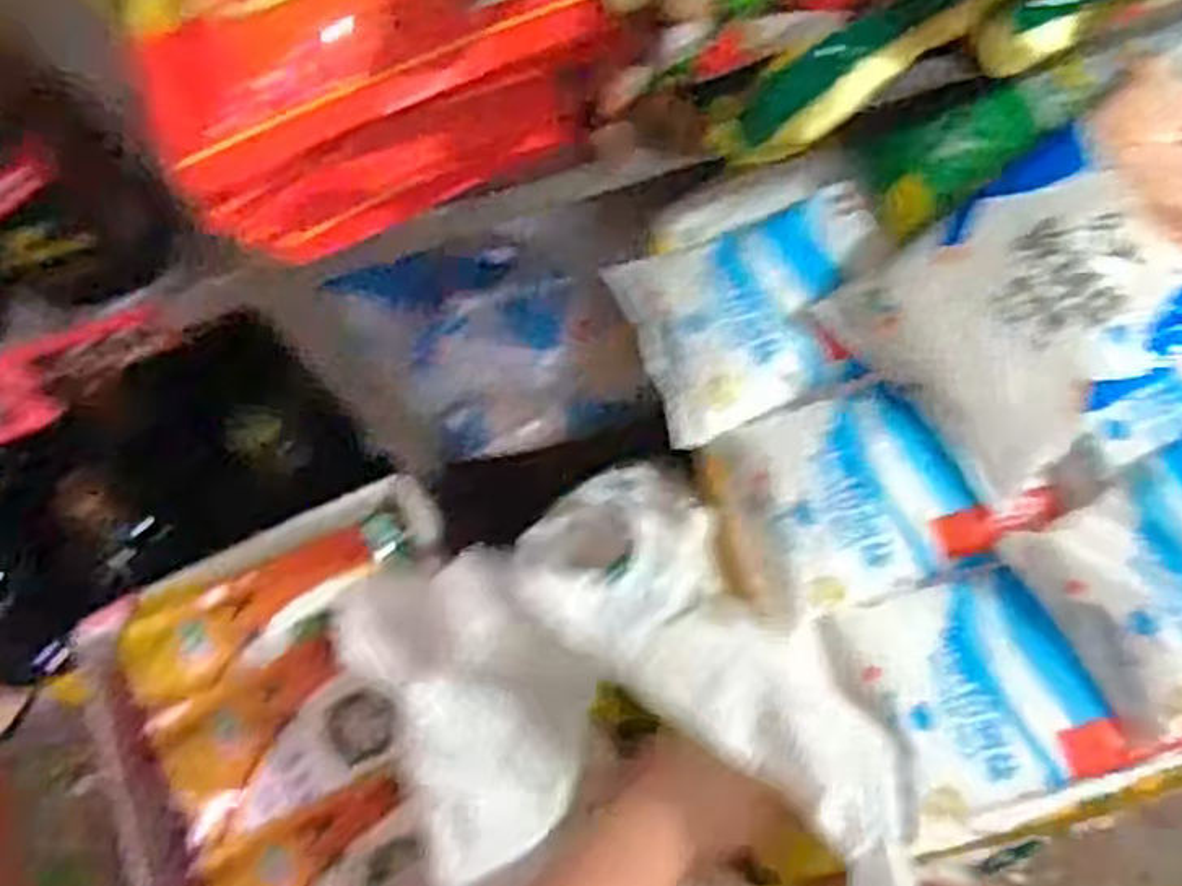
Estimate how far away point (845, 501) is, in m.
0.617
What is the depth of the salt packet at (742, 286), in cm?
66.8
